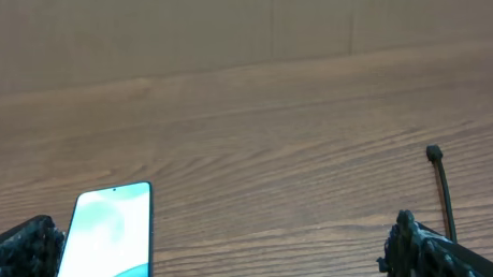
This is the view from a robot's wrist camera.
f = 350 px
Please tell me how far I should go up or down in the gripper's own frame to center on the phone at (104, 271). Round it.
0.16m down

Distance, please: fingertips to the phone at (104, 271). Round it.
0.23m

